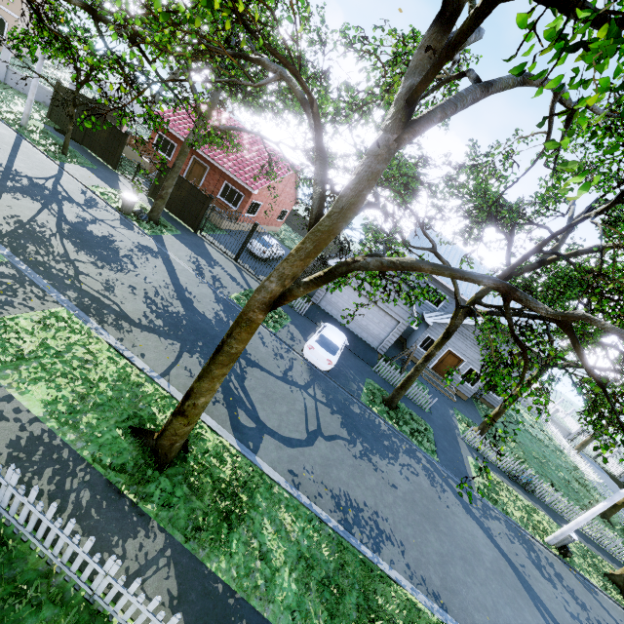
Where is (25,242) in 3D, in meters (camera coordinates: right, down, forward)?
(-9.65, -2.35, 10.52)

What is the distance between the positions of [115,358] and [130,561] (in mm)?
5129

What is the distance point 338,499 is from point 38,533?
7244 mm

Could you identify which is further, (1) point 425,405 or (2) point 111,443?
(1) point 425,405

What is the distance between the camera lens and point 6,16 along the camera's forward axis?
26.8 meters

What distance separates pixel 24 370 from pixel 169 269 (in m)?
8.38

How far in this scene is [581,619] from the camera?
11.6 meters

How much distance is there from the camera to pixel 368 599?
746 centimetres

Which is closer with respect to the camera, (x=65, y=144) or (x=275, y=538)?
(x=275, y=538)

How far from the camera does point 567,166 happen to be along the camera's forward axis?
106 inches

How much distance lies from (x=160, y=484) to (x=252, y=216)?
924 inches

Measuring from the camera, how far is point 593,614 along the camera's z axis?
12.3 m

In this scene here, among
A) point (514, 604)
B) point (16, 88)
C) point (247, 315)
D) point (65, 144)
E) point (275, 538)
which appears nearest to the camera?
point (247, 315)

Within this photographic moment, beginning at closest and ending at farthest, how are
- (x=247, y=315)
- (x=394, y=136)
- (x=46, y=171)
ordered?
(x=394, y=136), (x=247, y=315), (x=46, y=171)

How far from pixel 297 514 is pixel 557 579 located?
12749 mm

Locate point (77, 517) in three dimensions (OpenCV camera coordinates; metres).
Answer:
(-4.14, 3.62, 5.50)

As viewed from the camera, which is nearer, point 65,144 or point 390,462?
point 390,462

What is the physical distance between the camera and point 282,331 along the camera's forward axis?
16.4m

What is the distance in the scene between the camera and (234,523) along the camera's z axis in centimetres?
704

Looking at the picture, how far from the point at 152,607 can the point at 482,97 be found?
920 cm

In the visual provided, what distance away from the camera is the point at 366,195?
491 cm

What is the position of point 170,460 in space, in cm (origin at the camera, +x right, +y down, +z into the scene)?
(-327, 343, 719)

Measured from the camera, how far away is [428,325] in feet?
81.0
